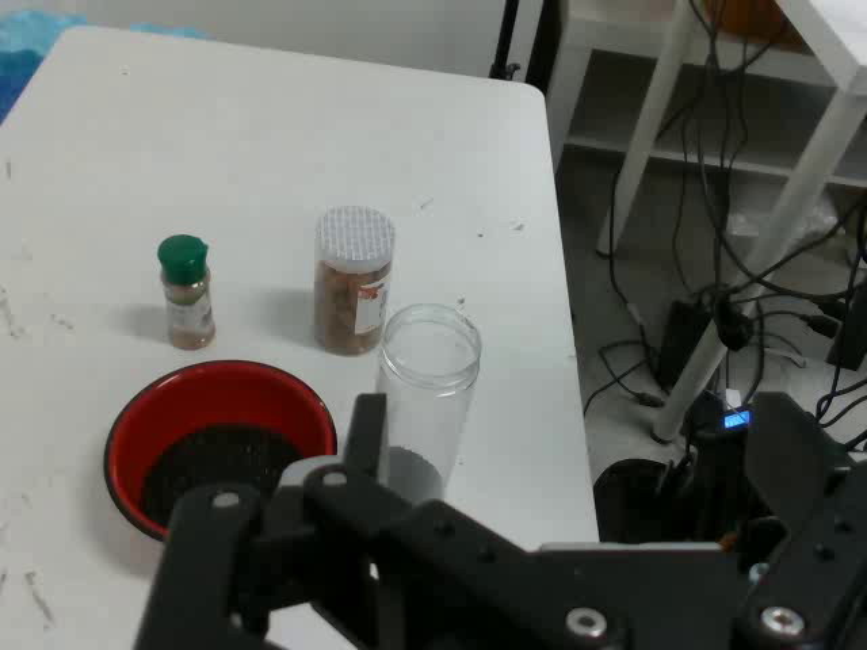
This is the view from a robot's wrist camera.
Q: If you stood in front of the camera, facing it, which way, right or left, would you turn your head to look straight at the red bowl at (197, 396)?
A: right
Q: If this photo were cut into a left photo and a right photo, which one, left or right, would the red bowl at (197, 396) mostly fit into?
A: left
